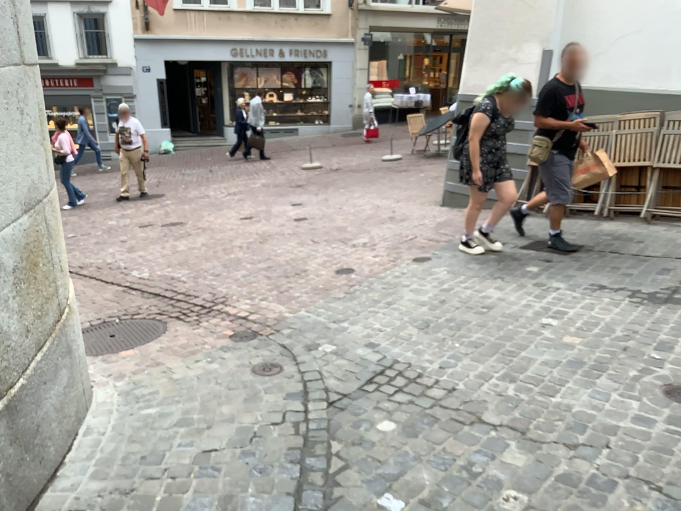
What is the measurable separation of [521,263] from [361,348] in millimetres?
1903

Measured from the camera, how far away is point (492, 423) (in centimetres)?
250

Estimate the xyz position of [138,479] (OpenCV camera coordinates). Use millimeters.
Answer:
(-751, 854, 2186)

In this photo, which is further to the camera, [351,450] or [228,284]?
[228,284]

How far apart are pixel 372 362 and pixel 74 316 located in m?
1.57

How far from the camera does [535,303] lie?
3.78m

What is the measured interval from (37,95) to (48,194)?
37 centimetres

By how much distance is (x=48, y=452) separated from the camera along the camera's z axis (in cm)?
209

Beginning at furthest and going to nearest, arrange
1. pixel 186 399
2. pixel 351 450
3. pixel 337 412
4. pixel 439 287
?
pixel 439 287, pixel 186 399, pixel 337 412, pixel 351 450

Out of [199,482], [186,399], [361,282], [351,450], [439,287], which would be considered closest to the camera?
[199,482]

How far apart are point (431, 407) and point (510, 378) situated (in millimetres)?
477

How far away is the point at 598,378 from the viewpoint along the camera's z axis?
9.09 ft

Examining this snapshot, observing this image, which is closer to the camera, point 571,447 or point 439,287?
point 571,447

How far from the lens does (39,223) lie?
2148mm

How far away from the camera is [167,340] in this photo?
386 cm

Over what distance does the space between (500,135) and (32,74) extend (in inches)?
138

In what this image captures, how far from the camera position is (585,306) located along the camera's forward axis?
366 centimetres

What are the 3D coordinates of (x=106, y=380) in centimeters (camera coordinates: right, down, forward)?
(-127, 70, 319)

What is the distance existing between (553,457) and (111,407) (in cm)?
203

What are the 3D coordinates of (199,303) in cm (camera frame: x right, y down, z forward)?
(-108, 38, 456)

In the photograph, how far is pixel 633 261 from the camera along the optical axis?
4.52m

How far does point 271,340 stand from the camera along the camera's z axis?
146 inches

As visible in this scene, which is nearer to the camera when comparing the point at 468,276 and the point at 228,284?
the point at 468,276
